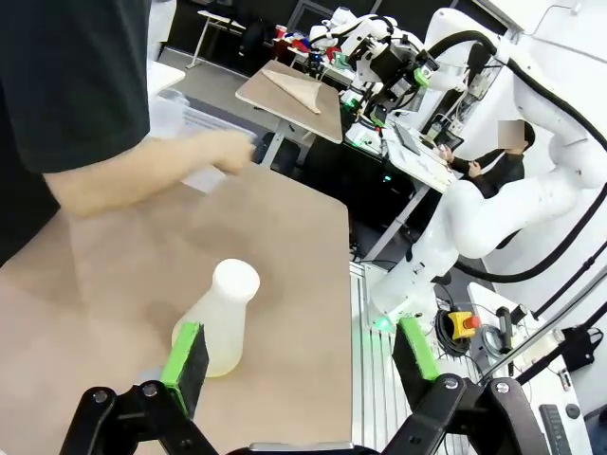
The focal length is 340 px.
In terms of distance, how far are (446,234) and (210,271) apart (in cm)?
53.6

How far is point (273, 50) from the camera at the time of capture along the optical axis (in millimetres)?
3592

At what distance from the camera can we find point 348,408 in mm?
494

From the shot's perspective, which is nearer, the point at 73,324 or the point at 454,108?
the point at 73,324

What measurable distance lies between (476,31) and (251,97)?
1.362 m

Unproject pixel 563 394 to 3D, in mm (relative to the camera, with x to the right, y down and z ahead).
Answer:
(980, 606, 911)

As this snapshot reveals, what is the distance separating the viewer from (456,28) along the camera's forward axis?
1.679 feet

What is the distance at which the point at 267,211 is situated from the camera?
78.7cm

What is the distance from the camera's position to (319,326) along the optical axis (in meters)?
0.599

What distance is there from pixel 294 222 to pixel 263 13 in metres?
4.222

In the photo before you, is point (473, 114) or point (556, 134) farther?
point (473, 114)

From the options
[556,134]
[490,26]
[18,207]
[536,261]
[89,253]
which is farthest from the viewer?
[490,26]

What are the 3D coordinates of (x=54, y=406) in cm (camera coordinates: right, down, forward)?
(-30.0, 21.0, 29.9)

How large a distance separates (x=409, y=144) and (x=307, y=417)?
2059 millimetres

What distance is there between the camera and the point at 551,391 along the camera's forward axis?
2.921ft

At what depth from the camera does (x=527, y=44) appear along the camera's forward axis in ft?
10.500

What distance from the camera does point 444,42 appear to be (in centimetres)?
49.3

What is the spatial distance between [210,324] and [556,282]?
2727 millimetres

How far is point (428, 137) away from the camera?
8.845 ft

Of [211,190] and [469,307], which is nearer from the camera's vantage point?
[211,190]

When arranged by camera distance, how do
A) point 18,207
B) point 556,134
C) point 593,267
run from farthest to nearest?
point 593,267, point 556,134, point 18,207

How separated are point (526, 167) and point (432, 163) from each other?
1483mm

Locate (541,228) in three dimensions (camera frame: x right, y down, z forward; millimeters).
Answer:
(2015, -37, 2413)
